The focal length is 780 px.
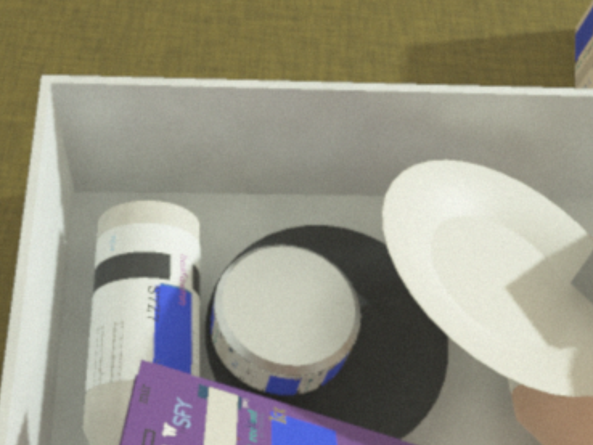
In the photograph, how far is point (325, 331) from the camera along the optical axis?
443mm

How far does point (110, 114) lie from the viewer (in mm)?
453

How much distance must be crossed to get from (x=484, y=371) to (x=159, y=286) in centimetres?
21.3

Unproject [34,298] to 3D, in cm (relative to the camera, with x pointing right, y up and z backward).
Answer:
(-13.2, -3.8, -38.9)

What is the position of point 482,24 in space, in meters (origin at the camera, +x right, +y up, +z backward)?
(0.153, 0.163, -0.654)

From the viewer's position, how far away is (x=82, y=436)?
0.449 meters

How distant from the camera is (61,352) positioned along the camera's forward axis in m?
0.471

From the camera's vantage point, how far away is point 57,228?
45.5 cm

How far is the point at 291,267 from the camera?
0.464 meters

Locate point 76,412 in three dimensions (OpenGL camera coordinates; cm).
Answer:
(-12.9, -11.1, -45.5)

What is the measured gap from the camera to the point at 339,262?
514mm

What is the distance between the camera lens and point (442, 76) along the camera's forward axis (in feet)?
2.038

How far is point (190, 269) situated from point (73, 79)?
0.416 feet

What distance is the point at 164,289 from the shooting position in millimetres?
434
